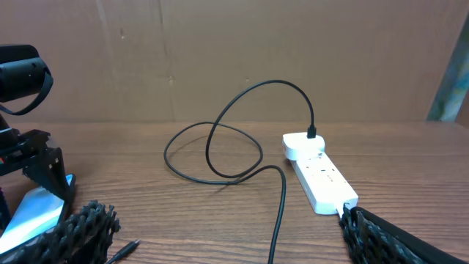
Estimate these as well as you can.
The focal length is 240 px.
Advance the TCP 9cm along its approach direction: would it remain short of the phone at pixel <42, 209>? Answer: yes
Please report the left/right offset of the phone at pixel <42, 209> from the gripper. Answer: left by 27cm
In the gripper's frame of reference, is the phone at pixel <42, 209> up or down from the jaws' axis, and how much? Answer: down by 17cm
